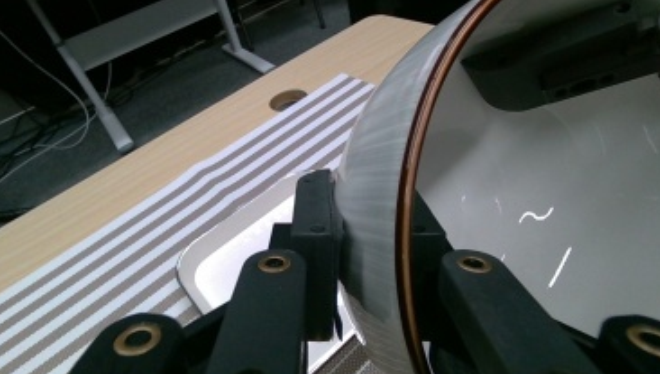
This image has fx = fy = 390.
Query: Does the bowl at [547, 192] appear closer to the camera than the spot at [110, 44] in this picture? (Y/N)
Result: Y.
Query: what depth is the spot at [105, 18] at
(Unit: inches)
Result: Depth: 66.9 inches.
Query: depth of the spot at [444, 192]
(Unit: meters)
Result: Around 0.133 meters.
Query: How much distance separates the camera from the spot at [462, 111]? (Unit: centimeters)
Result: I'd say 11.8 centimeters.
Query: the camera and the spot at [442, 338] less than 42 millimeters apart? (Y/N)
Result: N.
